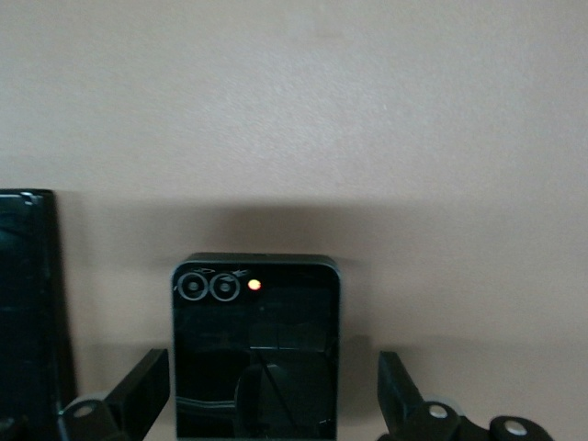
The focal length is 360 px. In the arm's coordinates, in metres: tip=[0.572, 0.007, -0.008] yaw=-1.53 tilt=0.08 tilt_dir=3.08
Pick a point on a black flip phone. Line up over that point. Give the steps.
Black flip phone: pixel (255, 348)
Going straight down, the gripper lands at: (274, 359)
Gap right in the image: about -0.006 m
Gap up in the image: about 0.014 m
Image right, in the arm's axes = (cos(yaw), sin(yaw)) = (cos(-1.53), sin(-1.53)) = (0.041, -0.999)
Image up, in the arm's axes = (-sin(yaw), cos(yaw)) = (0.999, 0.041)
Move = gap right * image right + gap up * image up = -0.006 * (0.041, -0.999) + 0.014 * (0.999, 0.041) = (0.014, 0.007) m
Goal = tip + move = (0.572, 0.007) + (0.014, 0.007) = (0.586, 0.014) m
Distance to move = sqrt(0.014^2 + 0.007^2) = 0.016 m
Lined up before moving (within 0.02 m)? 0.016 < 0.02, so yes
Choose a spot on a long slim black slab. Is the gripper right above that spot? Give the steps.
Long slim black slab: pixel (32, 311)
Going straight down, the gripper lands at: (274, 359)
Gap right in the image: about -0.103 m
Gap up in the image: about 0.028 m
Image right, in the arm's axes = (cos(yaw), sin(yaw)) = (cos(-1.53), sin(-1.53)) = (0.041, -0.999)
Image up, in the arm's axes = (-sin(yaw), cos(yaw)) = (0.999, 0.041)
Move = gap right * image right + gap up * image up = -0.103 * (0.041, -0.999) + 0.028 * (0.999, 0.041) = (0.024, 0.104) m
Goal = tip + move = (0.572, 0.007) + (0.024, 0.104) = (0.596, 0.111) m
Distance to move = sqrt(0.024^2 + 0.104^2) = 0.107 m
Lined up (within 0.02 m)? 0.107 >= 0.02, so no
